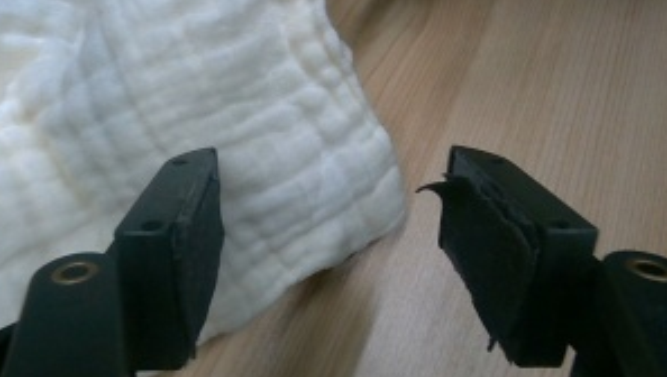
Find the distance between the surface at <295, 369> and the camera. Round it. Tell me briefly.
The surface at <295, 369> appears at a camera distance of 12 cm.
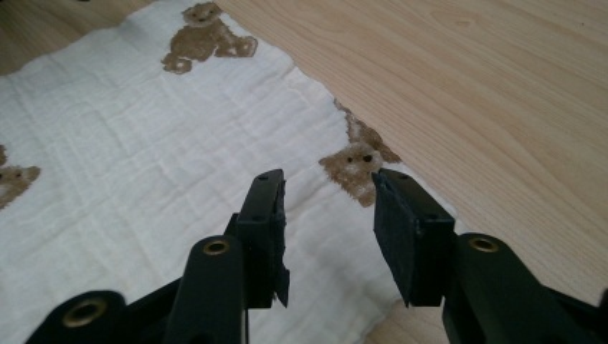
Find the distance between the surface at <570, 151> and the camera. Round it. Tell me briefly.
The surface at <570, 151> appears at a camera distance of 17 cm.
